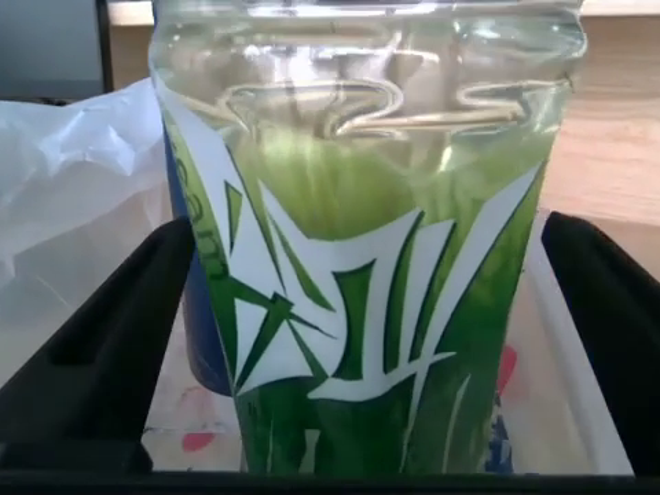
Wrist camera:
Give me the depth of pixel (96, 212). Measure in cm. 17 centimetres
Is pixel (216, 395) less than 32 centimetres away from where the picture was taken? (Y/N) Y
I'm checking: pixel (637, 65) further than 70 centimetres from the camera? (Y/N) N
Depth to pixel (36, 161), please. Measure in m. 0.15 metres
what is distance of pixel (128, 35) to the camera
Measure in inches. 18 inches
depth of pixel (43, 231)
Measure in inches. 6 inches
